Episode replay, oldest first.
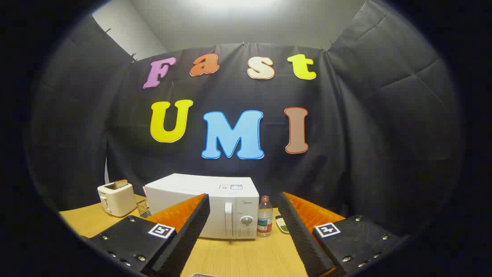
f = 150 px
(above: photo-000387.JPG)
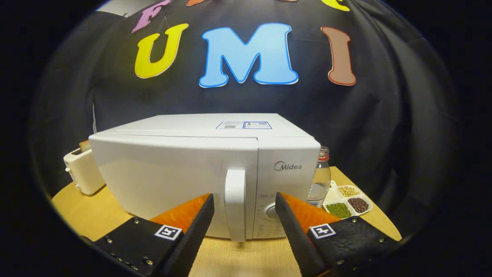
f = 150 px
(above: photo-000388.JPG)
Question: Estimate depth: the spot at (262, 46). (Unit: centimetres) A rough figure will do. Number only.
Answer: 42

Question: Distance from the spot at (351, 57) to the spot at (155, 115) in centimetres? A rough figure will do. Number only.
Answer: 86

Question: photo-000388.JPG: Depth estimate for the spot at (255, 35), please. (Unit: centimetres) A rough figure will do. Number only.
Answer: 41

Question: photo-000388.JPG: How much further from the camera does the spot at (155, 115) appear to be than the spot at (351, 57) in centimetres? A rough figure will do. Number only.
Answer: 16

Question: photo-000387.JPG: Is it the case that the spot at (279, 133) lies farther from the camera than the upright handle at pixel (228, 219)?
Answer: yes

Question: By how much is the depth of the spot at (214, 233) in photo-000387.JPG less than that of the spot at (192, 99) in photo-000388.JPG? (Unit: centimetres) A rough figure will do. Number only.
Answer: 11

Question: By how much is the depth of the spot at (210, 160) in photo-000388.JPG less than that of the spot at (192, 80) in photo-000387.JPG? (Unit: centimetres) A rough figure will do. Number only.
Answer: 75

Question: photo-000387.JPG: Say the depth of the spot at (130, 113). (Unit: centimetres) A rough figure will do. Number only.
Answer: 82

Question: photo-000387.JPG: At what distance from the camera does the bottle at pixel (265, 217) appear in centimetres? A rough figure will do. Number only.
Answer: 44

